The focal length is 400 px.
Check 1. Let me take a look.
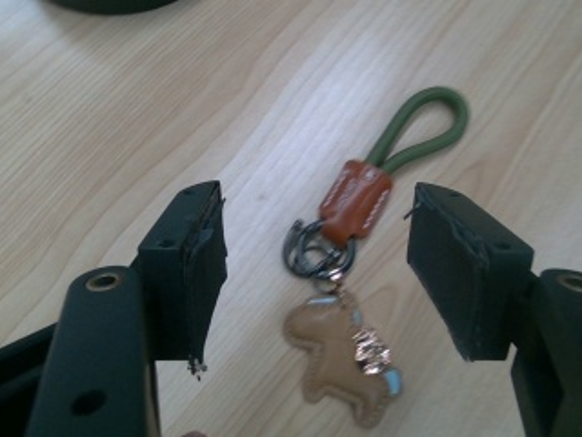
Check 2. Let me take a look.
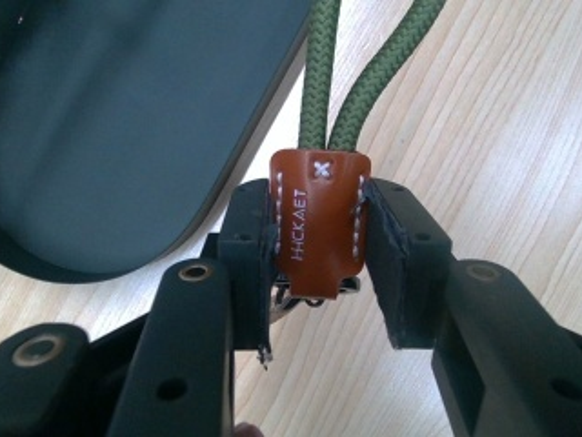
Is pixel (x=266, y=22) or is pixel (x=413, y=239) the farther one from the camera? pixel (x=266, y=22)
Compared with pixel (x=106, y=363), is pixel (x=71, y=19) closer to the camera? no
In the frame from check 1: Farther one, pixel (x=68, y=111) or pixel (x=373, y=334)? pixel (x=68, y=111)
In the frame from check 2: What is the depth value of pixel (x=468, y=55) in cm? 22.9
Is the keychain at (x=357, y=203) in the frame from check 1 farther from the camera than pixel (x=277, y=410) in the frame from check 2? no
